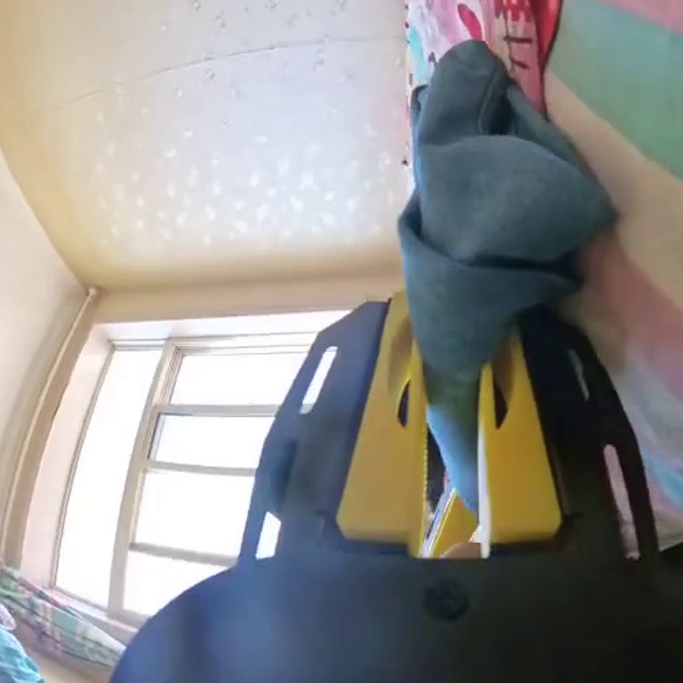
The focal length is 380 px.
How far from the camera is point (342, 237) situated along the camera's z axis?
6.629 ft

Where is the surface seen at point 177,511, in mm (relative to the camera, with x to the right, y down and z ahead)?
(-896, 883, 1897)

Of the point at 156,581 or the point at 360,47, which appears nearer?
the point at 360,47

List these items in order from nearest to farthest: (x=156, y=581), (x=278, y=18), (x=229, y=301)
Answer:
(x=278, y=18) → (x=156, y=581) → (x=229, y=301)

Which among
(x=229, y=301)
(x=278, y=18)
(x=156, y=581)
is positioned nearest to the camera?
(x=278, y=18)

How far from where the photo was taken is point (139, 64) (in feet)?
4.284

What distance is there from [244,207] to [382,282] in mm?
857

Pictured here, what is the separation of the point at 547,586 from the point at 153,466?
2394mm

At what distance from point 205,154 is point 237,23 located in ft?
2.094

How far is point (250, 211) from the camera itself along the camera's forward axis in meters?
1.943

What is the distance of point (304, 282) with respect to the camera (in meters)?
2.296

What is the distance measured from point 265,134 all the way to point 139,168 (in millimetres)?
724

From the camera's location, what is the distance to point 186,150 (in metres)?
1.658

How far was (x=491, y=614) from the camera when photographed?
0.140 ft

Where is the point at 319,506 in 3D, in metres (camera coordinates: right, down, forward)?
(-0.005, 0.030, 0.068)

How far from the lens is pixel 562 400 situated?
0.072 meters

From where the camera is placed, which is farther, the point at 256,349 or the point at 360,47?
the point at 256,349

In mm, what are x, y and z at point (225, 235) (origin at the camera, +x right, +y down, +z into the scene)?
(-666, -570, 2095)

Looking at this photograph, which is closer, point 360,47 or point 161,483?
point 360,47

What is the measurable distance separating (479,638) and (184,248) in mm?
2442

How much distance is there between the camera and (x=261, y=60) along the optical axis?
128.0cm

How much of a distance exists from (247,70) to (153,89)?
0.462 m

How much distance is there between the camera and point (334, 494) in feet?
0.228
